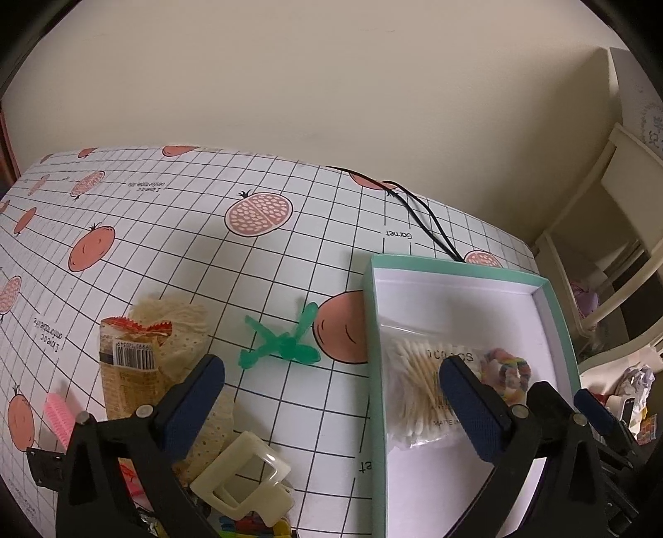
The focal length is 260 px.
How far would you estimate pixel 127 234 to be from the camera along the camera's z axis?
0.197 meters

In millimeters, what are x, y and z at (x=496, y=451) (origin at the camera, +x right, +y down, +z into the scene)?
(52, 53, 54)

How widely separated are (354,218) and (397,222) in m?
0.049

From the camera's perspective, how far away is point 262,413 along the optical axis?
0.143 m

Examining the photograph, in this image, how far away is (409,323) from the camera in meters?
0.192

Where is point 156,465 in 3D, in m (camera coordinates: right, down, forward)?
(-0.044, 0.046, 0.040)

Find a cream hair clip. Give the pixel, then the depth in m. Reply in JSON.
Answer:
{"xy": [245, 476], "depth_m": 0.117}

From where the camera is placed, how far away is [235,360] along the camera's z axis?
15.9 cm

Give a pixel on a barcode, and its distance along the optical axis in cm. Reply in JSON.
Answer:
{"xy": [133, 364], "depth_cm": 8.7}

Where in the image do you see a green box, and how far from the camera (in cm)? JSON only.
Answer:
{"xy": [369, 331], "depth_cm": 17.6}

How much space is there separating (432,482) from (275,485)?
106mm

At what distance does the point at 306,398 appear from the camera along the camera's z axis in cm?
15.4

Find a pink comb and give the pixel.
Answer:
[60,418]

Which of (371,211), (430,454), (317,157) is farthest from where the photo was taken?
(317,157)

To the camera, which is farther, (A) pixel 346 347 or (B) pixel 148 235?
(B) pixel 148 235

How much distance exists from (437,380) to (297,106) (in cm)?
37.3

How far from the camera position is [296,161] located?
0.298 m

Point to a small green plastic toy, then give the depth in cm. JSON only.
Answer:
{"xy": [282, 344], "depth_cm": 16.3}

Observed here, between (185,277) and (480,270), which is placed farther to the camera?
(480,270)

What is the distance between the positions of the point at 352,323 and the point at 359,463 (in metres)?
0.103

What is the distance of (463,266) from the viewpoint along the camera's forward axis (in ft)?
0.673

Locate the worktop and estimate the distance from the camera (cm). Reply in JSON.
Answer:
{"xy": [199, 248], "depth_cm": 20.4}

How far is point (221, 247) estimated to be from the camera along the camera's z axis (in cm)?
20.9
